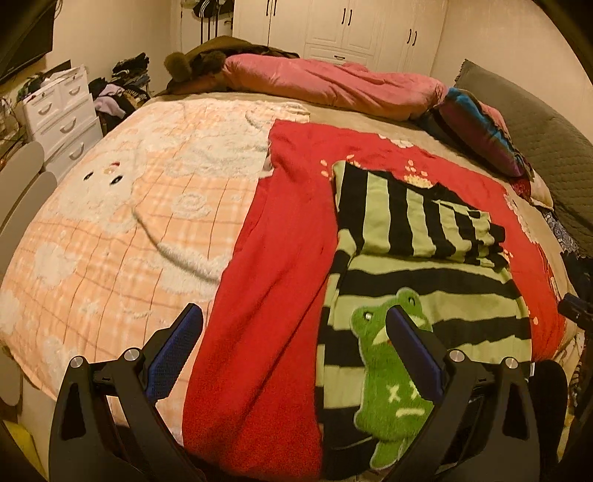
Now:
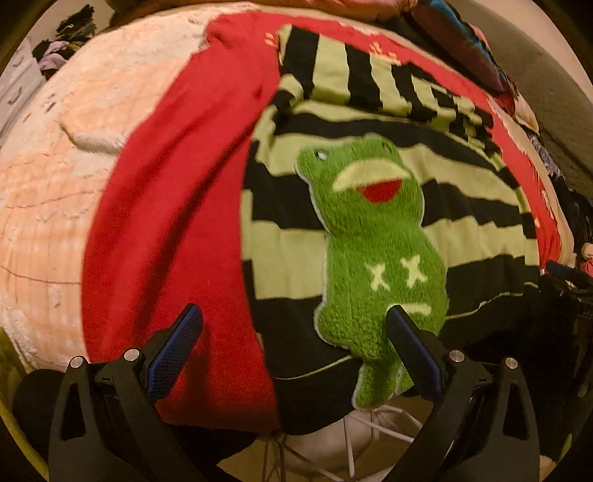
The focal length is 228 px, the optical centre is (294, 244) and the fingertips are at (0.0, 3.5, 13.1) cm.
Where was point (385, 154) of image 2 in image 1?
[410, 310]
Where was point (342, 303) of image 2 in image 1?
[371, 410]
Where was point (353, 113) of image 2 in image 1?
[391, 264]
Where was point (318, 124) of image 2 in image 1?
[366, 280]
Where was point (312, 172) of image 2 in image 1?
[361, 331]
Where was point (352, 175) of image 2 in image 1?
[386, 332]
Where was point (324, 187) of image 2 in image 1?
[368, 342]
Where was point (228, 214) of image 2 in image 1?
[308, 359]
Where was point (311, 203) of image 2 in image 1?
[359, 351]
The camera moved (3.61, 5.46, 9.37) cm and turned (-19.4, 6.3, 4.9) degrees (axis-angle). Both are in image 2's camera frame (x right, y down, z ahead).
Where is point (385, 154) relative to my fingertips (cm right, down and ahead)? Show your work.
Same point in image 1: (410, 310)
Lens distortion: too large to triangulate
Depth ≈ 16.5 cm
Right of the camera ≈ 7.4 cm
Down from the camera ≈ -7.3 cm
Offset = (right, down, depth) - fingertips = (7.4, -7.3, 16.5) - (0.0, 3.5, 13.1) = (7.4, -10.8, 3.4) cm
Between the fingers? no
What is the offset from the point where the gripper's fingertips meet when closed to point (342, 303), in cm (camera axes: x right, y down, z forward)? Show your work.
Same point in image 1: (371, 410)
Lens distortion: too large to triangulate
Depth ≈ 12.1 cm
Right of the camera ≈ 2.6 cm
Down from the camera ≈ 3.3 cm
Offset = (right, down, depth) - fingertips = (2.6, 3.3, 12.1) - (0.0, 3.5, 13.1) = (2.6, -0.2, -1.0) cm
Between the fingers? maybe
